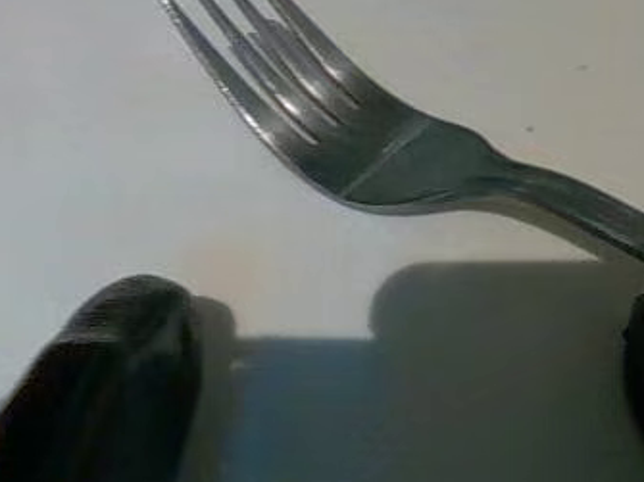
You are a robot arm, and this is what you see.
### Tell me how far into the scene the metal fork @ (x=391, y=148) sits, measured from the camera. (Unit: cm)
About 13.2 cm

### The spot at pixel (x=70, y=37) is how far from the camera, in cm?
About 17.4 cm

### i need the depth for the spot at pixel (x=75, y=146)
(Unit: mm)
About 147 mm

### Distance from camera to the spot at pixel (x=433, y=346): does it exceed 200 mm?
No

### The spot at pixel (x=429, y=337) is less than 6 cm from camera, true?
No

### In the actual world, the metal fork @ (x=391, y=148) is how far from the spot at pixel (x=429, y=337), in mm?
About 38 mm

